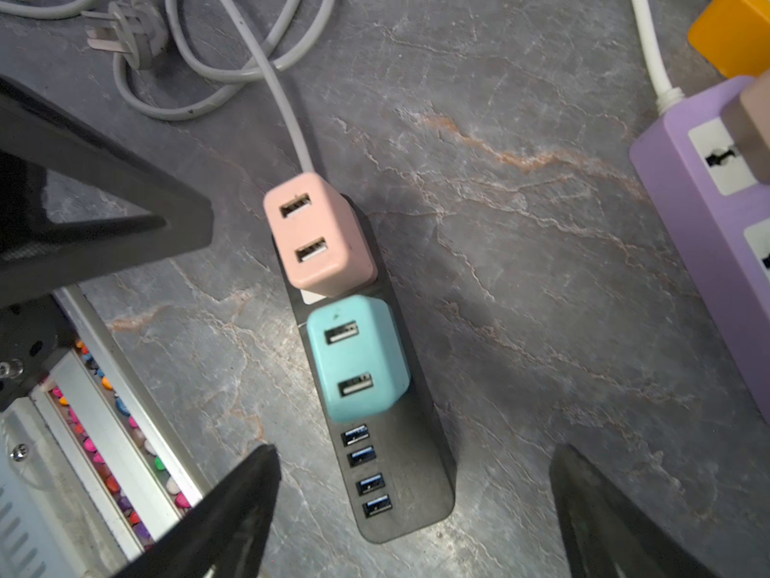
For someone opposite the camera, to bring the teal plug at (358, 354) closer to the purple power strip at (708, 219), should I say move it to your right or left?
a. left
b. right
a. left

Scanning this photo from bottom to top, which of the purple power strip at (708, 219) or the teal plug at (358, 354) do you reach last?
a. the teal plug
b. the purple power strip
b. the purple power strip

To shrink the gap between the teal plug at (358, 354) and the purple power strip at (708, 219), which way in the picture should the teal plug at (358, 354) be slid, left or right?
a. right
b. left
a. right

